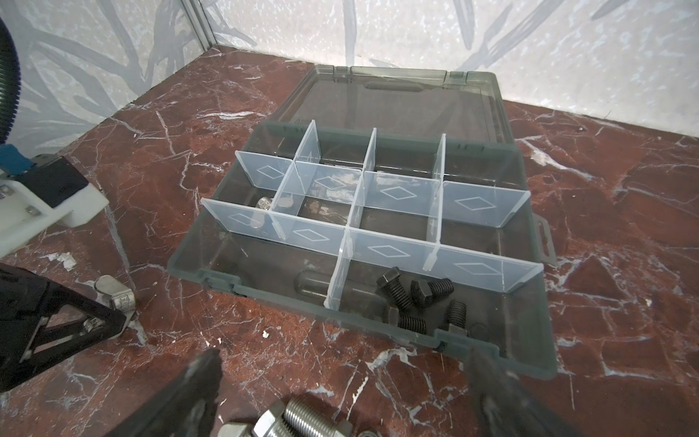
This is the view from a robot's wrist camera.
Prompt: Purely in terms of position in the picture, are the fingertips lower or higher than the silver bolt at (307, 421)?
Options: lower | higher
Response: higher

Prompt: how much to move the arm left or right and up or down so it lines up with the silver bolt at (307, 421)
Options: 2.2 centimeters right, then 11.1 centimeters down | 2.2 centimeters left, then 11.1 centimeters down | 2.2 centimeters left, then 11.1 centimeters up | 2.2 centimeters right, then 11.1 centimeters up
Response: 2.2 centimeters left, then 11.1 centimeters down

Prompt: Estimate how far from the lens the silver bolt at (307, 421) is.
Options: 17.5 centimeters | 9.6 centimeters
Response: 17.5 centimeters

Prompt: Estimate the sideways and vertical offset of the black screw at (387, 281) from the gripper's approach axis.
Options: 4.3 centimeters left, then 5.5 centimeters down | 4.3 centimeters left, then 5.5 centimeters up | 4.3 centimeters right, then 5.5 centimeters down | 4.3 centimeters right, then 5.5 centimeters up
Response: 4.3 centimeters right, then 5.5 centimeters down

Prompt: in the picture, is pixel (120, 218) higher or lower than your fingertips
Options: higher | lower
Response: higher

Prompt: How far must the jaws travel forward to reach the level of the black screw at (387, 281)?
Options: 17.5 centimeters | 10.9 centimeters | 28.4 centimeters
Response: 10.9 centimeters

